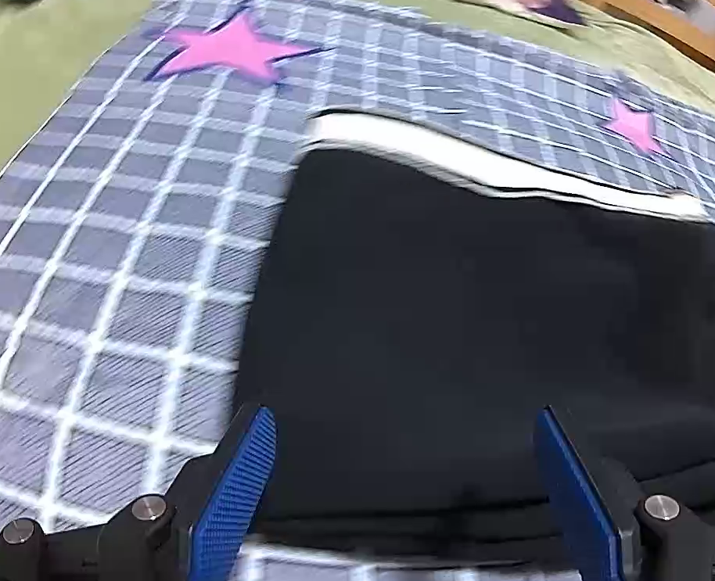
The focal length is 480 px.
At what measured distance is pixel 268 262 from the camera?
23.1 centimetres

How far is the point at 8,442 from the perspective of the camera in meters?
0.157

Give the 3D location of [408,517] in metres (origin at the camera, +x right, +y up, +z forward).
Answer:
(0.016, -0.078, 0.153)

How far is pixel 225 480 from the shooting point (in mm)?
85

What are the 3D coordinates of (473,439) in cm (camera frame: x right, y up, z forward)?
(4.3, -5.6, 17.1)

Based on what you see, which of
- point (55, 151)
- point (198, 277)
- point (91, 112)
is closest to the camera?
point (198, 277)

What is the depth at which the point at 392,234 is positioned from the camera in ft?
0.732

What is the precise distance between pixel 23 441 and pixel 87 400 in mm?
36

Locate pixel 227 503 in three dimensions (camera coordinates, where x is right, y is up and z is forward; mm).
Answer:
(-25, -40, 82)

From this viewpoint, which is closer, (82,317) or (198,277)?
(82,317)

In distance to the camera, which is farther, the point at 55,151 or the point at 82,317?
the point at 55,151

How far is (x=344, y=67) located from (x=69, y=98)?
25.3 cm

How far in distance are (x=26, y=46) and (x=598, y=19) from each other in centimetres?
107.6

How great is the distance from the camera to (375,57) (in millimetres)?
454

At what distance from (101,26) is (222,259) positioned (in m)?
0.384

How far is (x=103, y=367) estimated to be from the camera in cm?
19.2

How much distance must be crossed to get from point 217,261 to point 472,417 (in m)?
0.149

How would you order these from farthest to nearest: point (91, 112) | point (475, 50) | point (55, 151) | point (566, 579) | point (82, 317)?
point (475, 50), point (91, 112), point (55, 151), point (82, 317), point (566, 579)

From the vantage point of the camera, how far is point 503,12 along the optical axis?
0.703 m

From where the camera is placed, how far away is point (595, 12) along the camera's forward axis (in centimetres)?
89.1

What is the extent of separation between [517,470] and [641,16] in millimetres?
1317

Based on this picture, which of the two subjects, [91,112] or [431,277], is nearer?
[431,277]

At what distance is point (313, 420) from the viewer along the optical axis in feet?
0.552
